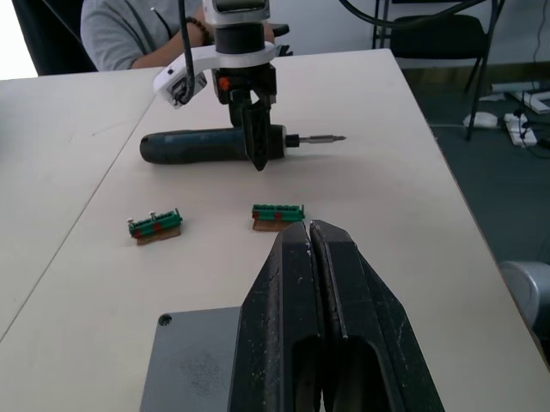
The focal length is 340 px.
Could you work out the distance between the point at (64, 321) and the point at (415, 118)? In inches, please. Approximately 17.7 in.
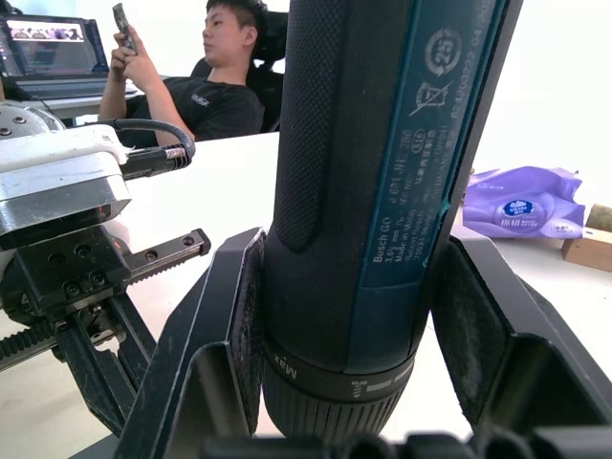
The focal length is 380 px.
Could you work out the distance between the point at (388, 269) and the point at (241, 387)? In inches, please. Approximately 1.3 in.
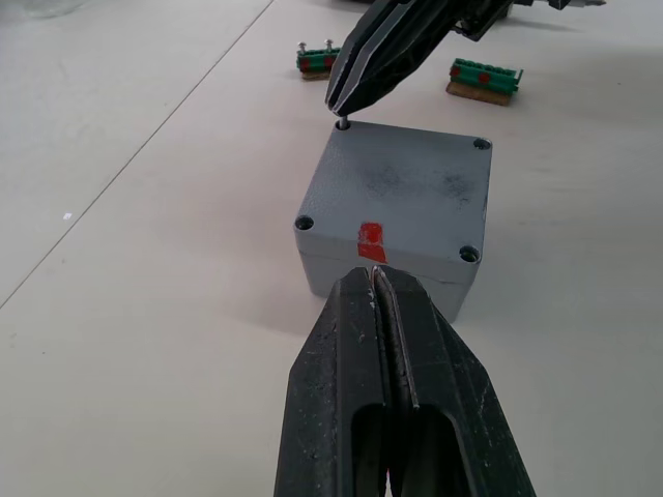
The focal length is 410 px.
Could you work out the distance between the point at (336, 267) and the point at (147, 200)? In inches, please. Approximately 6.2 in.
